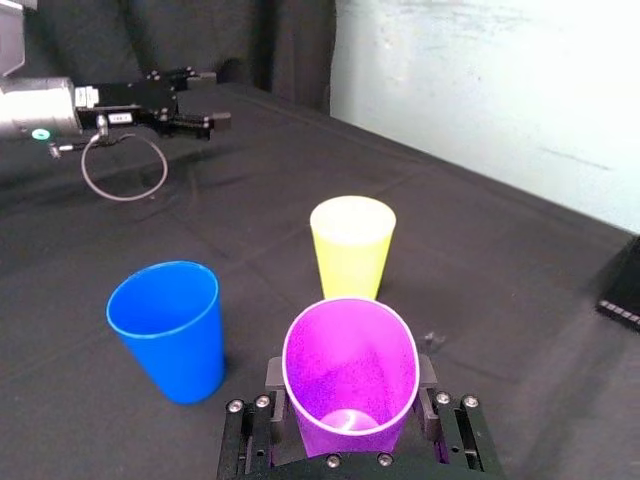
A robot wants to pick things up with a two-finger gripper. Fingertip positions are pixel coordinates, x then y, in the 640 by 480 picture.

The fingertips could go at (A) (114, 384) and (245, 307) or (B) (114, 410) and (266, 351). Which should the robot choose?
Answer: A

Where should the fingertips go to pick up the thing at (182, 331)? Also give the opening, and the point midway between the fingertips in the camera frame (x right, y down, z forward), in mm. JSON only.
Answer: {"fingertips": [[105, 357], [239, 304]], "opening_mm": 86, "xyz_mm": [-94, 53, 251]}

